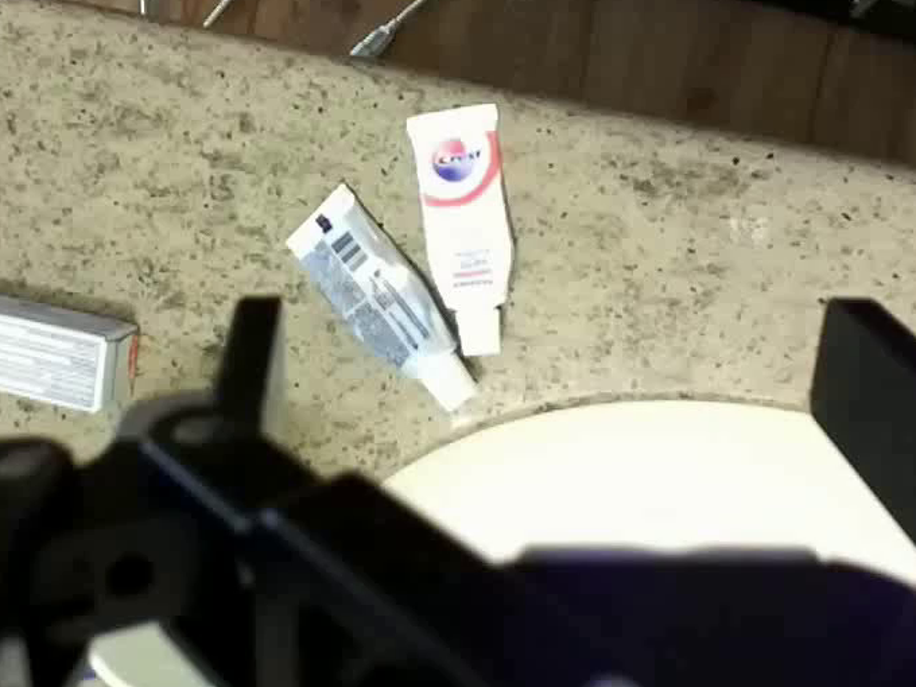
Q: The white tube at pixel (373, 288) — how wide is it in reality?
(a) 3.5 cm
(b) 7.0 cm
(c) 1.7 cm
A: a
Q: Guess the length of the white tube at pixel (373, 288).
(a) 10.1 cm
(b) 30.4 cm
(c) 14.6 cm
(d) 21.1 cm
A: a
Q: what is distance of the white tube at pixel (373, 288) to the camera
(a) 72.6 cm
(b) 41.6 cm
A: b
